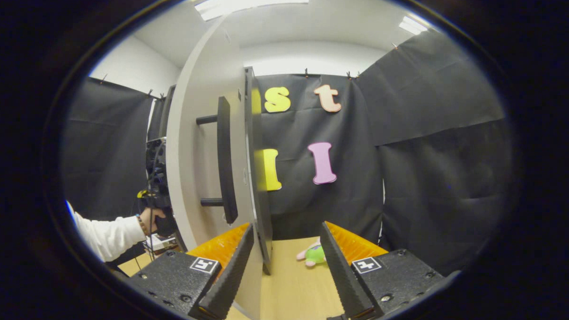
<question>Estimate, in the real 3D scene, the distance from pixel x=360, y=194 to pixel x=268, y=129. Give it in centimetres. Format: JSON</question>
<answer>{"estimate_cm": 88.8}</answer>
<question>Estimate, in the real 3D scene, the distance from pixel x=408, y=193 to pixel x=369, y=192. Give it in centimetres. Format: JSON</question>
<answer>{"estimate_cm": 32.8}</answer>
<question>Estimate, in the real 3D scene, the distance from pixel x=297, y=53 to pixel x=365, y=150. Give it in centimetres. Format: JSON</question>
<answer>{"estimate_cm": 127.8}</answer>
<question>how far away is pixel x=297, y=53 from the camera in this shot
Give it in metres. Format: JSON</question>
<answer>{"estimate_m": 1.208}</answer>
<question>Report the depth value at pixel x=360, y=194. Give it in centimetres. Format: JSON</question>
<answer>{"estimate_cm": 101.7}</answer>
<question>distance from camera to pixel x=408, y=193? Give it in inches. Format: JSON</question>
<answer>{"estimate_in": 28.6}</answer>
